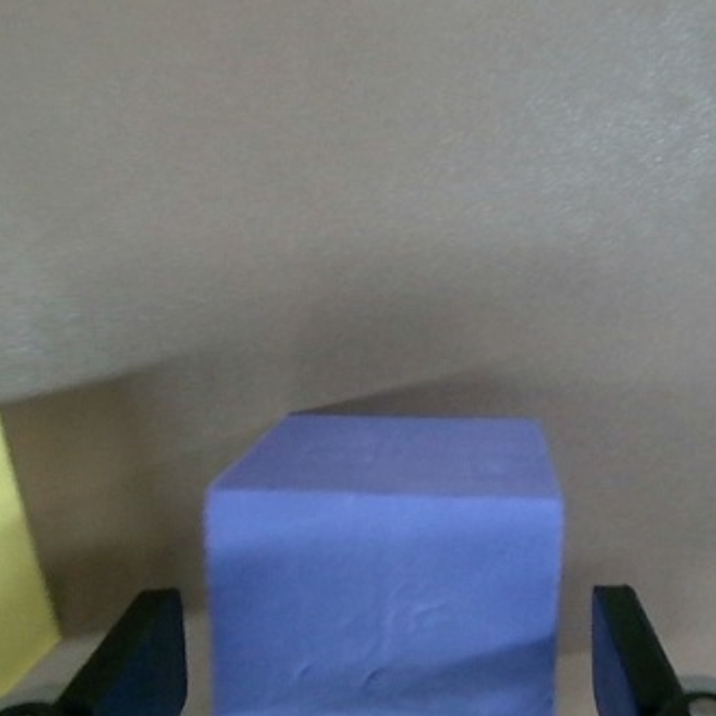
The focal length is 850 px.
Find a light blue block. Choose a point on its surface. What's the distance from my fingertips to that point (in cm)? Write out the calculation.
Where the fingertips would meet: at (387, 615), depth: about 16.4 cm
Light blue block: at (386, 549), depth: about 13.9 cm
Ahead = object depth - fingertip depth = 13.9 - 16.4 = -2.5 cm
Right of the fingertips: about 0.1 cm
Down from the fingertips: about -2.0 cm
Distance = sqrt(ahead^2 + right^2 + down^2) = sqrt((-2.5)^2 + 0.1^2 + (-2.0)^2) = 3.2 cm
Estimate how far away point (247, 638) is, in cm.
14.0
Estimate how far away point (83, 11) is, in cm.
19.5
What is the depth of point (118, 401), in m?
0.20
